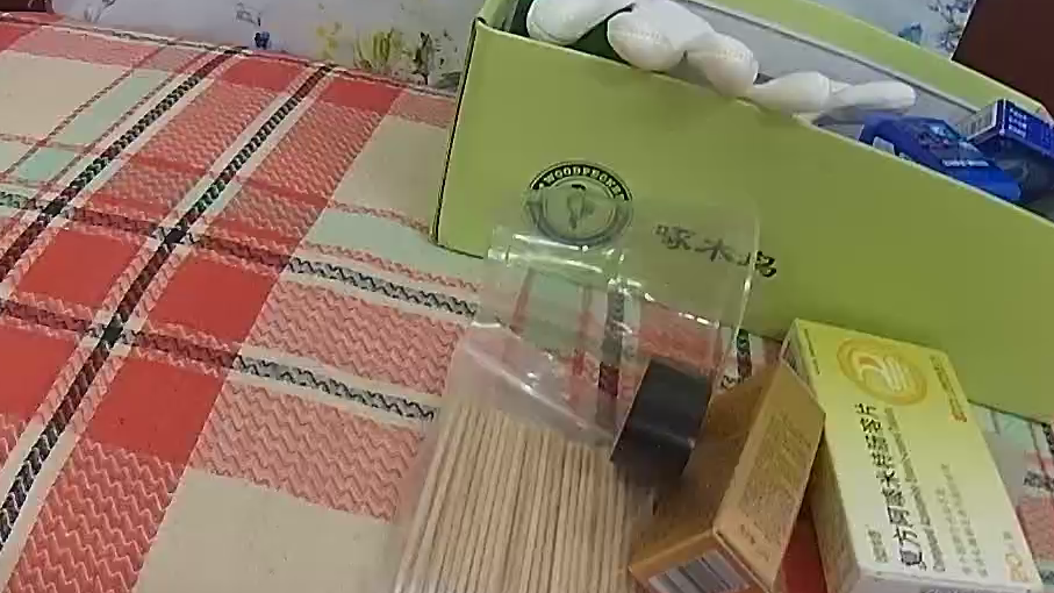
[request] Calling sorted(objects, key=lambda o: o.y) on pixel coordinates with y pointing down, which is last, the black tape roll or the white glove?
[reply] the black tape roll
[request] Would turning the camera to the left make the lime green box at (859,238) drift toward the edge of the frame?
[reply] yes
